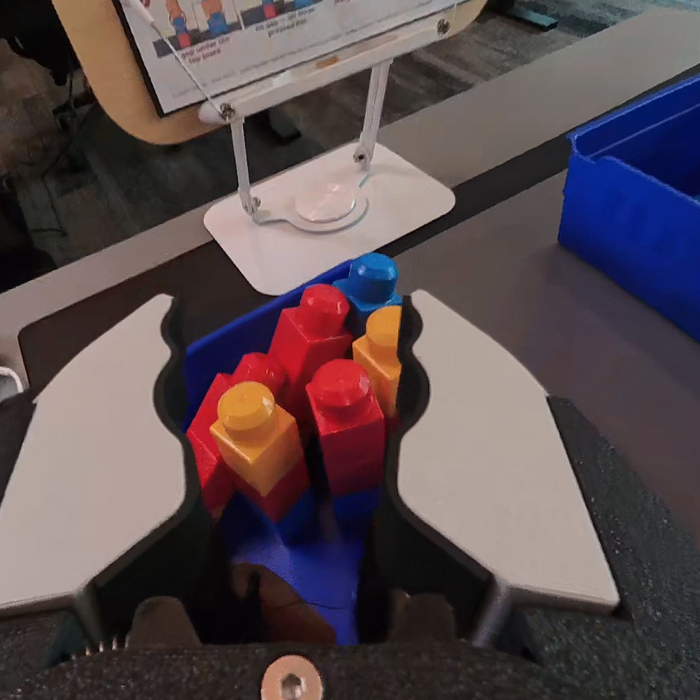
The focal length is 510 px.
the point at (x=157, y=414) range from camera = 9cm.
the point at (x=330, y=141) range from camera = 189cm.
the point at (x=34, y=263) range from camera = 149cm.
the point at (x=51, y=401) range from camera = 9cm.
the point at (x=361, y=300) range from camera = 29cm.
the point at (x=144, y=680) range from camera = 5cm.
